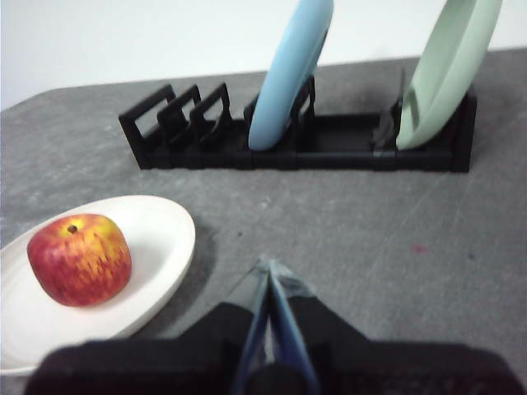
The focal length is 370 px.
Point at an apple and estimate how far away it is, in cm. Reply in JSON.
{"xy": [79, 257], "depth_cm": 27.3}
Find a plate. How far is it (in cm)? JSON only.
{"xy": [293, 65], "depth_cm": 34.4}
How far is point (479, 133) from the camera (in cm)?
42.4
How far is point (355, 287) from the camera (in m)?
0.277
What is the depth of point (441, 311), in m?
0.248
